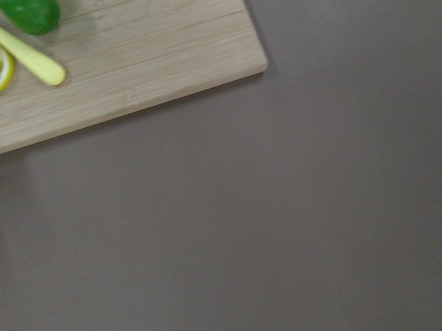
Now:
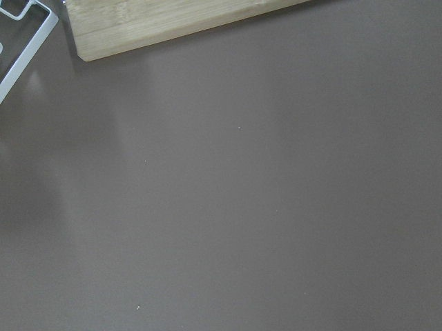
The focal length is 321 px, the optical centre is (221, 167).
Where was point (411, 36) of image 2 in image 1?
[284, 126]
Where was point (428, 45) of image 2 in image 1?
[300, 133]
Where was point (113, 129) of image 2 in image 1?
out of view
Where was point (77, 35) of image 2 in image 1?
out of view
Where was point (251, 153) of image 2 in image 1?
[132, 250]
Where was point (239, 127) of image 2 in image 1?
[119, 224]
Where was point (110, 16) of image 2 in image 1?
out of view
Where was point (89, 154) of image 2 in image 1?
out of view
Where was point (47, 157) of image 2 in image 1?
out of view
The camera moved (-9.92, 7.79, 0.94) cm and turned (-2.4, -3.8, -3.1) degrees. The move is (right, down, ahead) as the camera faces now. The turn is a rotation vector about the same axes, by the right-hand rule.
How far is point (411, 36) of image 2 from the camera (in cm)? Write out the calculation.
Match in image 1: (284, 126)
Lens distortion: small
With the camera's turn undone = (284, 126) rotated by (2.4, 3.8, 3.1) degrees = (309, 116)
Parallax in x = 309 - 411 = -102 px
Pixels from centre = 309 - 221 = 88 px
Depth = (focal length * move right - pixels from centre * move ahead) / parallax = (321 * (-9.92) - 88 * 0.94) / (-102) = (-3184.32 - 82.72) / (-102) = -3267.04 / (-102) = 32.0 cm
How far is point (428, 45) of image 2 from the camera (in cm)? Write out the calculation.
Match in image 1: (300, 133)
Lens distortion: small
With the camera's turn undone = (300, 133) rotated by (2.4, 3.8, 3.1) degrees = (326, 124)
Parallax in x = 326 - 428 = -102 px
Pixels from centre = 326 - 221 = 105 px
Depth = (focal length * move right - pixels from centre * move ahead) / parallax = (321 * (-9.92) - 105 * 0.94) / (-102) = (-3184.32 - 98.7) / (-102) = -3283.02 / (-102) = 32.2 cm
